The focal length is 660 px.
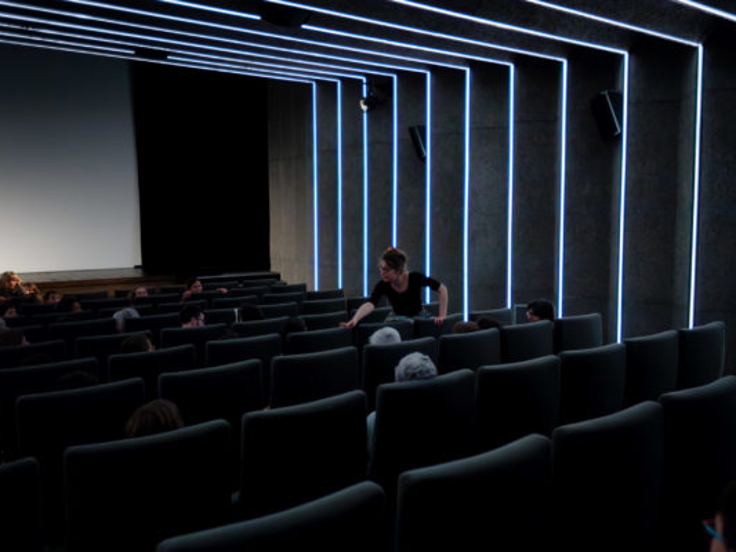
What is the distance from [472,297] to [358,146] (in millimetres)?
4020

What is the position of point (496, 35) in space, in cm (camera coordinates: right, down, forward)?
(142, -265, 719)

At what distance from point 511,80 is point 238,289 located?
15.6ft

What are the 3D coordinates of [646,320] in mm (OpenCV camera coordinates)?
(2973, 478, 6920)

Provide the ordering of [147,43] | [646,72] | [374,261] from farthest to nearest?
1. [374,261]
2. [147,43]
3. [646,72]

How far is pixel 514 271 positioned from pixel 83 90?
1020 cm

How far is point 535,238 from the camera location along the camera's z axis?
845 cm

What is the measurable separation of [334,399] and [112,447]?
0.86 meters

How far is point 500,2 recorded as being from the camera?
6.20m

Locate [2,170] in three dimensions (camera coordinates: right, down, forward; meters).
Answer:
(-7.21, -2.08, 13.08)

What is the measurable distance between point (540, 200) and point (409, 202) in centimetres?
251

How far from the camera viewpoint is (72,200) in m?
13.8

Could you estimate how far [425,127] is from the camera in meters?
9.99

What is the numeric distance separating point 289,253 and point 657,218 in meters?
8.37

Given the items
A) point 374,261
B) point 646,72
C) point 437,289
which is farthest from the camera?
point 374,261

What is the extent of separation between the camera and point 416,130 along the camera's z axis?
32.6ft

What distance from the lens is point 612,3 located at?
5700 millimetres

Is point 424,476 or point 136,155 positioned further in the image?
point 136,155

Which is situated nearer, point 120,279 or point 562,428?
point 562,428

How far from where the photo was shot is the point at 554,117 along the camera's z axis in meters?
8.25

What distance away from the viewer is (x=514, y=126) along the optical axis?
8.41 m

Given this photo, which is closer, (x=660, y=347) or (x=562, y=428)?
(x=562, y=428)

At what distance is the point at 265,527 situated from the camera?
4.65 feet
